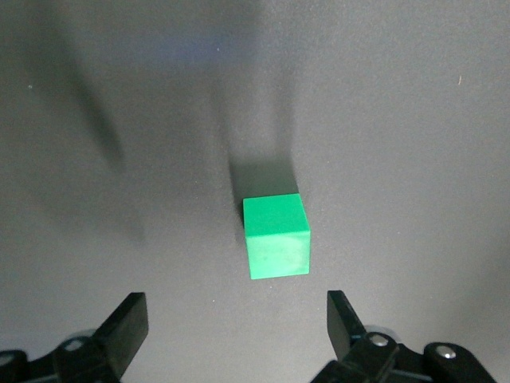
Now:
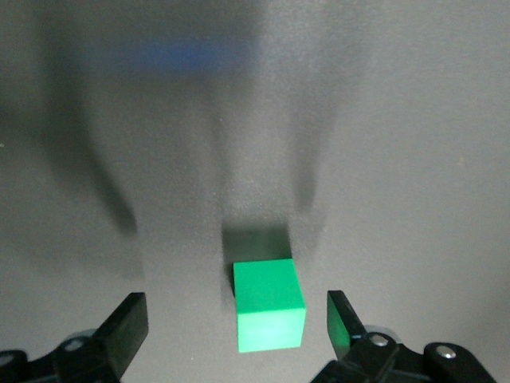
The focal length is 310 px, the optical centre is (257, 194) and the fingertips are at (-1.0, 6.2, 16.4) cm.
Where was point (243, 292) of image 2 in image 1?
[252, 220]
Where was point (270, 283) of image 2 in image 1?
[277, 212]
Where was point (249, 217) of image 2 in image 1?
[254, 151]
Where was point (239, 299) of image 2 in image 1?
[248, 225]
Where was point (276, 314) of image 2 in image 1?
[283, 237]
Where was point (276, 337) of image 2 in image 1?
[285, 262]
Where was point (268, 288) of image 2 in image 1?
[276, 217]
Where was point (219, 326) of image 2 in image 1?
[235, 266]
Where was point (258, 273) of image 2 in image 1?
[266, 205]
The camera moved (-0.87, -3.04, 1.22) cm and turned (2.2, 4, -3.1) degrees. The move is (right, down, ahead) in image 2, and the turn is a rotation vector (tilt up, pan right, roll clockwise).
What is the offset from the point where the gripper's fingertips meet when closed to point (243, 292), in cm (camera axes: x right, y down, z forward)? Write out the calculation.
In image 1: (252, 220)
Lens distortion: small
Corrected for the turn = (252, 220) rotated by (-2.2, -4, 3.1) degrees = (229, 231)
Shift in y = 231 - 292 = -61 px
Pixels from centre = 231 - 194 = 37 px
Depth = (focal length * move down - pixels from centre * move ahead) / shift = (310 * (-3.04) - 37 * 1.22) / (-61) = (-942.4 - 45.14) / (-61) = -987.54 / (-61) = 16.2 cm
Right of the camera = (x - centre x) * depth / focal length = (243 - 257) * 16.2 / 310 = -0.7 cm
Down from the camera = (y - centre y) * depth / focal length = (292 - 194) * 16.2 / 310 = 5.1 cm
From the fingertips = (right, down, depth) - fingertips = (-0.7, 5.1, 16.2) - (-1.0, 6.2, 16.4) = (0.3, -1.1, -0.2) cm
Between the fingers? maybe
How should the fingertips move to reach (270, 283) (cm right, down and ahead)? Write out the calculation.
In image 1: (277, 212)
Lens distortion: small
Corrected for the turn = (277, 212) rotated by (-2.2, -4, 3.1) degrees = (254, 224)
Shift in y = 224 - 283 = -59 px
Pixels from centre = 224 - 194 = 30 px
Depth = (focal length * move down - pixels from centre * move ahead) / shift = (310 * (-3.04) - 30 * 1.22) / (-59) = (-942.4 - 36.6) / (-59) = -979 / (-59) = 16.6 cm
Right of the camera = (x - centre x) * depth / focal length = (270 - 257) * 16.6 / 310 = 0.7 cm
Down from the camera = (y - centre y) * depth / focal length = (283 - 194) * 16.6 / 310 = 4.8 cm
From the fingertips = (right, down, depth) - fingertips = (0.7, 4.8, 16.6) - (-1.0, 6.2, 16.4) = (1.7, -1.4, 0.2) cm
Between the fingers? maybe
